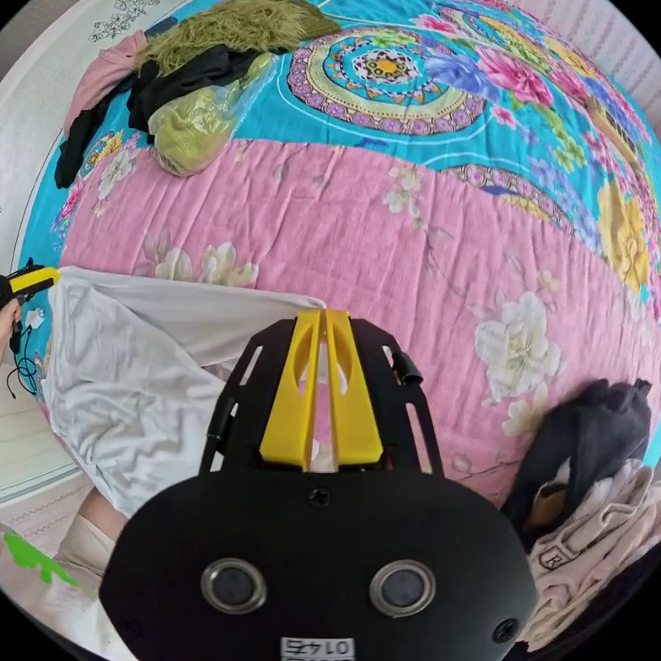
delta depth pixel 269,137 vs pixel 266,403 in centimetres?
About 16.4 cm.
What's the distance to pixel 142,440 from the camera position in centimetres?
About 27.8 cm.
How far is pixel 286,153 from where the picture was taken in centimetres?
About 23.5 cm.
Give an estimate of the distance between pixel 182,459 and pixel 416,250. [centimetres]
About 40.5 cm.
